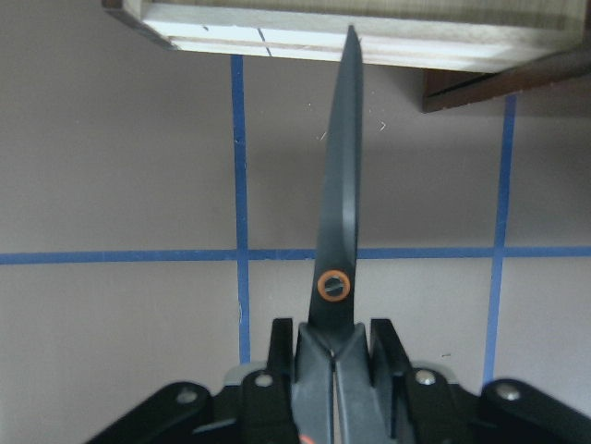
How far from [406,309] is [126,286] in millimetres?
252

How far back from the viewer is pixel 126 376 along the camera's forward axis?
1.258 feet

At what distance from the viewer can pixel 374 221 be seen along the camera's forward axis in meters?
0.382

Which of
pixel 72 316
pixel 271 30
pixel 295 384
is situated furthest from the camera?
pixel 72 316

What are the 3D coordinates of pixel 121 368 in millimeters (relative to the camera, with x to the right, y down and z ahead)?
(-160, 132, 382)

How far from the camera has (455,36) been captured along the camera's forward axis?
20.0cm

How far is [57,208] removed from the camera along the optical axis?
0.361 metres

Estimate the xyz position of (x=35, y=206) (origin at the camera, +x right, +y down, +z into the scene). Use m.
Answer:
(-0.223, -0.012, 0.359)

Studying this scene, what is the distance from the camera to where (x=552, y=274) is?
40.1 cm

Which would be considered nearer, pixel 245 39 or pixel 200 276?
pixel 245 39

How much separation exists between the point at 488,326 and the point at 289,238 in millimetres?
207

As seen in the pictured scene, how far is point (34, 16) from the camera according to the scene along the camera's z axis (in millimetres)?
340

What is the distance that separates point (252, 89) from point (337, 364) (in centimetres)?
27.7

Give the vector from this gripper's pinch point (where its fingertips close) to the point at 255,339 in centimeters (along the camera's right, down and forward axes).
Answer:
(-5.2, 4.9, 22.7)

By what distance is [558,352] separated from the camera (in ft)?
1.356

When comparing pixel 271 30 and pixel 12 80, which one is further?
pixel 12 80

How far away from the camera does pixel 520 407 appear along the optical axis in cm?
10.1

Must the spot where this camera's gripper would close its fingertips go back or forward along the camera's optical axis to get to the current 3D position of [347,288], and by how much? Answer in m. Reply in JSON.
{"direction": "back", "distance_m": 0.023}

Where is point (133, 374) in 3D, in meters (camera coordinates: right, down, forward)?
(-0.149, 0.138, 0.384)

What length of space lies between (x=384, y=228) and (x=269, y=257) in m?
0.106

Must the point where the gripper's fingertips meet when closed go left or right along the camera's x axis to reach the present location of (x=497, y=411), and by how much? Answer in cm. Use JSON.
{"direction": "right", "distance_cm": 3.6}

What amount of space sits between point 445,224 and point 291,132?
0.529ft

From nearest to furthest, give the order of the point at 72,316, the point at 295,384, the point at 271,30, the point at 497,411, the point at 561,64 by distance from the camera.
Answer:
the point at 497,411
the point at 295,384
the point at 561,64
the point at 271,30
the point at 72,316

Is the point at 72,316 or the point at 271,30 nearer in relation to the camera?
the point at 271,30

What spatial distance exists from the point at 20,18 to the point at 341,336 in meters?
0.368

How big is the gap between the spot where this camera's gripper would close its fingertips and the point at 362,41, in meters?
0.170

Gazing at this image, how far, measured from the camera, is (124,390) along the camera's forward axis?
38.5 cm
